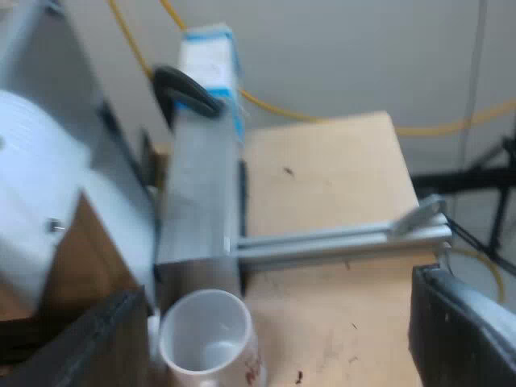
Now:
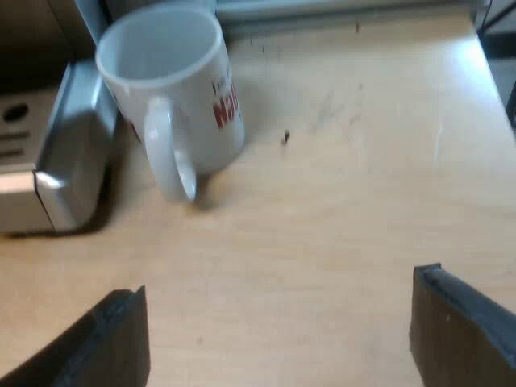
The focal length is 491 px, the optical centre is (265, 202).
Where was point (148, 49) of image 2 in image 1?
[193, 321]
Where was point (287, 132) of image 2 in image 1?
[300, 373]
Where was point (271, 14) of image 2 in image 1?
[280, 258]
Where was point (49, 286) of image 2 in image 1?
out of view
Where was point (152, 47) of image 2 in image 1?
[196, 318]
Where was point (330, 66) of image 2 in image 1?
[330, 303]
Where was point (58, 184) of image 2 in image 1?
out of view
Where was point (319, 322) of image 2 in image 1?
out of view
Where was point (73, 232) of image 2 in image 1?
out of view
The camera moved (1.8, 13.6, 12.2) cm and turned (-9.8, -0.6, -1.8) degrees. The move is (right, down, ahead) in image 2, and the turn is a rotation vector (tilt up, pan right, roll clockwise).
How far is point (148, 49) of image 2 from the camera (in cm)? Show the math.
In image 1: (193, 321)
Lens distortion: small
Without the rotation = (193, 321) rotated by (9.8, 0.6, 1.8) degrees = (198, 233)
Disparity in y = 233 − 49 = 184 px
Pixels from centre = 233 − 202 = 31 px
Depth = (focal length × move down − pixels from centre × move ahead) / disparity = (491 × 13.6 − 31 × 12.2) / 184 = (6677.6 − 378.2) / 184 = 6299.4 / 184 = 34.2 cm
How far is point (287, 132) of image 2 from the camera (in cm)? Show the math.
In image 1: (300, 373)
Lens distortion: small
Without the rotation = (300, 373) rotated by (9.8, 0.6, 1.8) degrees = (300, 284)
Disparity in y = 284 − 132 = 152 px
Pixels from centre = 284 − 202 = 82 px
Depth = (focal length × move down − pixels from centre × move ahead) / disparity = (491 × 13.6 − 82 × 12.2) / 152 = (6677.6 − 1000.4) / 152 = 5677.2 / 152 = 37.4 cm
